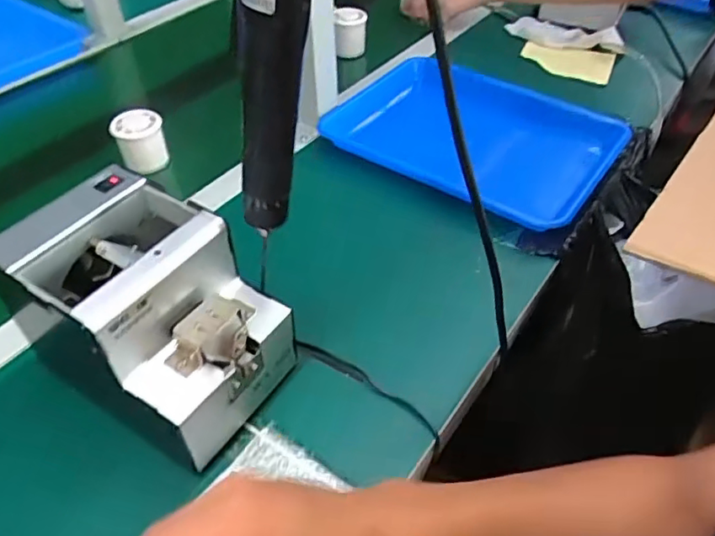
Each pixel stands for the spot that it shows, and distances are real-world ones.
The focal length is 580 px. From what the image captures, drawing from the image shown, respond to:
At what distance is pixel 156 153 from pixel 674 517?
65.1 centimetres

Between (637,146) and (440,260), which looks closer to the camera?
(440,260)

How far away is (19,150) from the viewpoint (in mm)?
1118

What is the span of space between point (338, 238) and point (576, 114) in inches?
17.16

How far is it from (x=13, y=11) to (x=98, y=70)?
16.4 centimetres

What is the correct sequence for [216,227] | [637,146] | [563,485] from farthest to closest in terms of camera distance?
1. [637,146]
2. [216,227]
3. [563,485]

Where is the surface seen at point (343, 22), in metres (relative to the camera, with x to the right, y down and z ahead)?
(-0.023, -0.394, 0.937)

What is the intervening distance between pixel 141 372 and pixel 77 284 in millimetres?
105

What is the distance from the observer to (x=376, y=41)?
1030 millimetres

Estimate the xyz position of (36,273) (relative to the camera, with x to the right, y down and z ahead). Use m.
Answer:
(-0.227, 0.004, 0.418)

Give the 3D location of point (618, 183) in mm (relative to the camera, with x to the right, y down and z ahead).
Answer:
(336, -109, 746)

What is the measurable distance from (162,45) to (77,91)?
7.80 inches

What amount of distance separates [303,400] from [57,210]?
242 mm

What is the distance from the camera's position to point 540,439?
82.9 cm

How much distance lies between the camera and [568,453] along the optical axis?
846mm

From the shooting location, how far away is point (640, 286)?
0.712m

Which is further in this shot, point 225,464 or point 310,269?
point 310,269

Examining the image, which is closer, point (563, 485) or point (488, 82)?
point (563, 485)

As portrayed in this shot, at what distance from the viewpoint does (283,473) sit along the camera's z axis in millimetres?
450

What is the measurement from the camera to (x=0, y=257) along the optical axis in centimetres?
41.3

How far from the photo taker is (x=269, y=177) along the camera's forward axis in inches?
15.86

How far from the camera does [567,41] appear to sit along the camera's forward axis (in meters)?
0.991

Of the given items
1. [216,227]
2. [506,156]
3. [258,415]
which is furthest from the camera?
[506,156]
